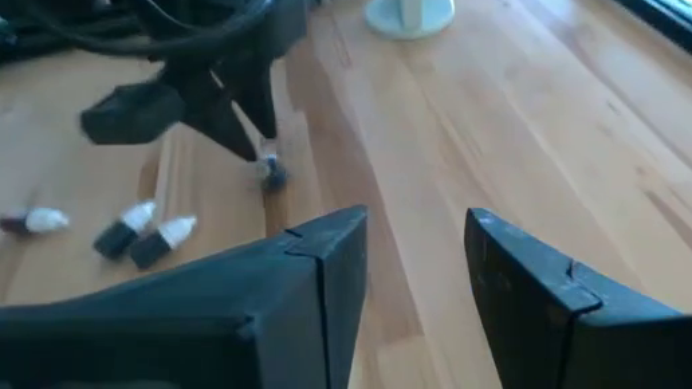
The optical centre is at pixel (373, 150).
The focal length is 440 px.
### Measured from the gripper fingertips, where does the slim dark food coloring dropper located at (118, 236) sit? Use millimetres and the camera axes x forward, y left, z up, and give x, y, z.
(201, 199, -43)

